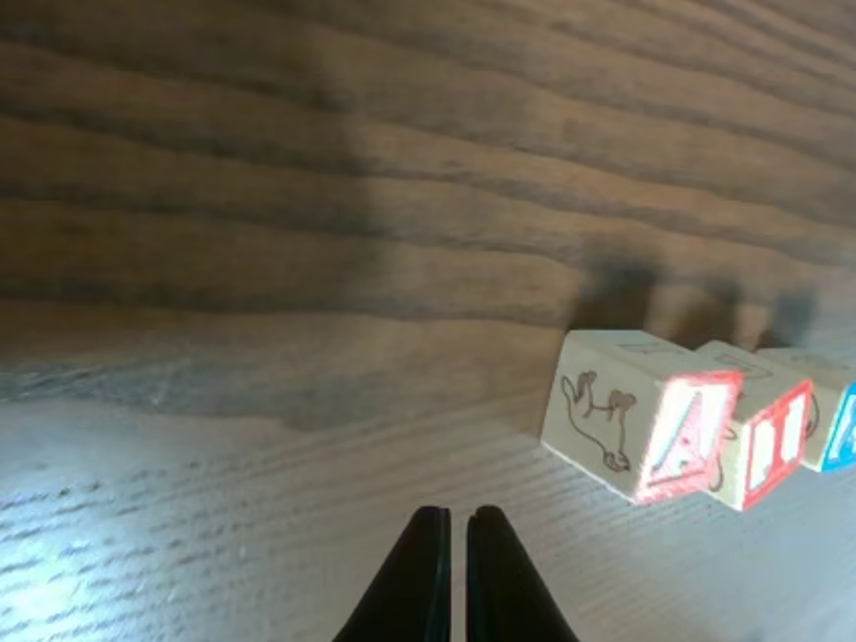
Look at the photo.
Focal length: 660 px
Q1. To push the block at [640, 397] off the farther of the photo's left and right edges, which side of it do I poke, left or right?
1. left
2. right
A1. 2

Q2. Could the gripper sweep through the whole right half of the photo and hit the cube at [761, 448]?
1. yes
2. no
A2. 1

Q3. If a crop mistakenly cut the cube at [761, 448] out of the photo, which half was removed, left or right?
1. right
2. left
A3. 1

